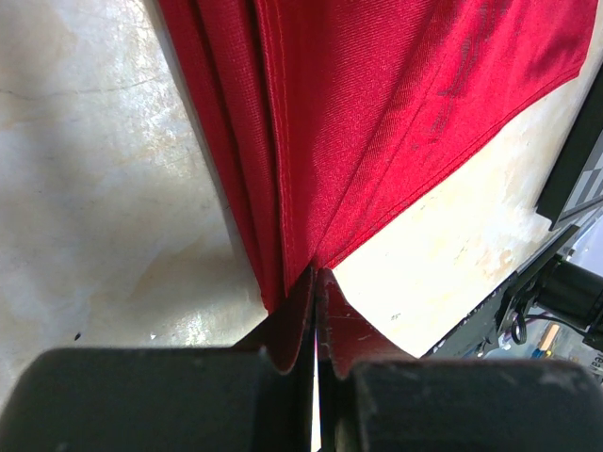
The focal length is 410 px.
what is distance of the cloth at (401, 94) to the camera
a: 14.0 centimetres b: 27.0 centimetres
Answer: a
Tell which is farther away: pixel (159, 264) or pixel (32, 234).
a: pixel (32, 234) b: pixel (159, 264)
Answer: b
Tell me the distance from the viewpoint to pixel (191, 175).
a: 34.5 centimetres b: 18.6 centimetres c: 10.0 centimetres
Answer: c
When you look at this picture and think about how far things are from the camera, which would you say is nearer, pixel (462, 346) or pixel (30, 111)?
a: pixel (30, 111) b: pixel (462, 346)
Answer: a
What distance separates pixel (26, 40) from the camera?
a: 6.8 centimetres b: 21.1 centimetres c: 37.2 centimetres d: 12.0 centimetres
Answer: a
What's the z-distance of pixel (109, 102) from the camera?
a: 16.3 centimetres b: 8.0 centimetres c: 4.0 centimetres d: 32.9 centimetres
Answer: b
